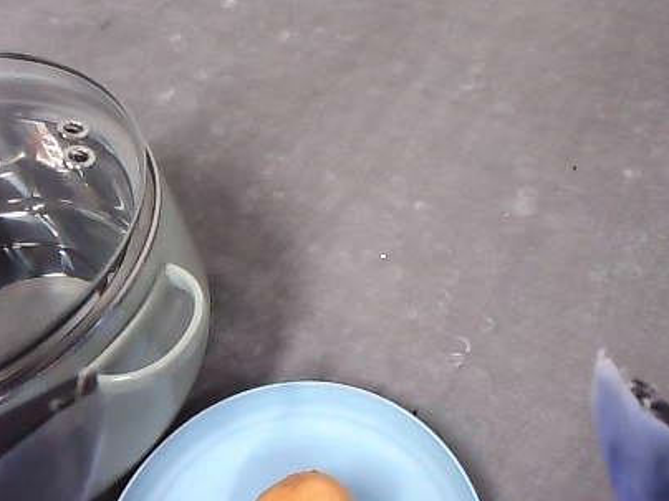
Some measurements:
Input: Please identify which of pixel (318, 121) and pixel (423, 271) is nearest the camera.
Output: pixel (423, 271)
Input: Please identify which of pixel (618, 220) and pixel (383, 40) is nearest the camera.
Output: pixel (618, 220)
Input: How far is pixel (391, 91) away from pixel (446, 108) in millimeters? Just the number.
Output: 50
Input: Distance of pixel (437, 119) from the lens in millimeters? Just the number.
Output: 601
Input: How far does the camera sit from pixel (446, 108) in millimeters? Just the number.
Output: 609
Input: At what distance from the camera does pixel (391, 91) appear in millimeters? Just the number.
Output: 627
Input: distance from pixel (618, 220) to pixel (437, 119) in millimeters? Just the number.
Output: 164
